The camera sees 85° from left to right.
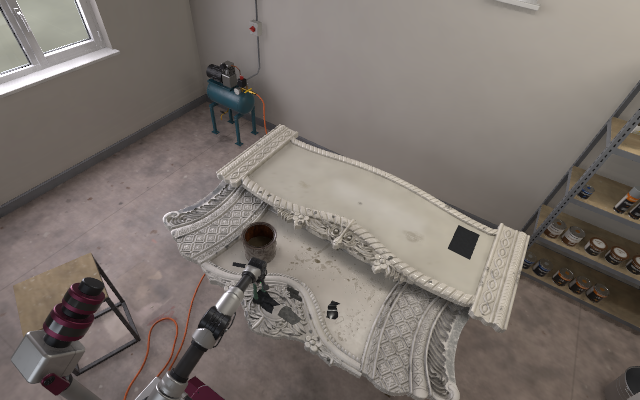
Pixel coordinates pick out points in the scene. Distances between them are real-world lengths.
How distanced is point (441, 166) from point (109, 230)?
9.889 feet

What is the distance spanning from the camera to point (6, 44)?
3931 millimetres

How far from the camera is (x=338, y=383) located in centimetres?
231.0

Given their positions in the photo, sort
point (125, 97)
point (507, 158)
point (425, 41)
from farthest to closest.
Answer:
point (125, 97)
point (507, 158)
point (425, 41)

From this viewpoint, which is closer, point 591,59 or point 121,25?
point 591,59

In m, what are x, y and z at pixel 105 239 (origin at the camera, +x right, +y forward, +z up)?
(-1.822, 2.948, -0.336)

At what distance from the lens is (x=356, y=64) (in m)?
3.06

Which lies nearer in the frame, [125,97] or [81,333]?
[81,333]

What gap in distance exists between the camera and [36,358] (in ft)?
2.95

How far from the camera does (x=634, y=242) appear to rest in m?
2.67

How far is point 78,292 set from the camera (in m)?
0.94

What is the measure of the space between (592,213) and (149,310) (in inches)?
136.68

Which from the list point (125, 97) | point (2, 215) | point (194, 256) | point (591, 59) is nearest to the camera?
point (194, 256)

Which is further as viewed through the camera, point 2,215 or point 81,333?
point 2,215

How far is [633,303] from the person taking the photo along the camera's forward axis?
2.79 metres

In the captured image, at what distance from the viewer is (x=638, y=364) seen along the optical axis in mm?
2551

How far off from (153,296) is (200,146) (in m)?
1.83

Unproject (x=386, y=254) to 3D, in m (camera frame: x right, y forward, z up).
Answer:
(0.386, 2.014, -0.316)

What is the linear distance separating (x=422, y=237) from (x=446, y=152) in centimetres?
125.1

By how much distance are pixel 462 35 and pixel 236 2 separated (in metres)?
2.15

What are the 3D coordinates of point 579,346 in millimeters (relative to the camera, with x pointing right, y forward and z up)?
(1953, 2612, -1103)

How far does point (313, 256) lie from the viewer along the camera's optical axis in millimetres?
2128

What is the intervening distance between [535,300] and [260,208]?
236.3cm
